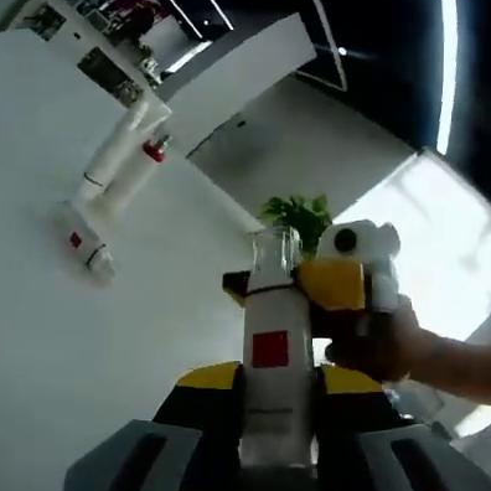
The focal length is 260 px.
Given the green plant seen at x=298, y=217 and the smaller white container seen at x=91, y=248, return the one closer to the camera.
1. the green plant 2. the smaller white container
2
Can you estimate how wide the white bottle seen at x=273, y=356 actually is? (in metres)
0.028 m
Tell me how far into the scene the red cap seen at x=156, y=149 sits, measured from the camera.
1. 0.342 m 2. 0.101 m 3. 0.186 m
1
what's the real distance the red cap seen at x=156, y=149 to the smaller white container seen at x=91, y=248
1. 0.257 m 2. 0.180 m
2
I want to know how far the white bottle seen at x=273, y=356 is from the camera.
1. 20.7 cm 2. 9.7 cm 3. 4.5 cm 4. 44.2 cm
2
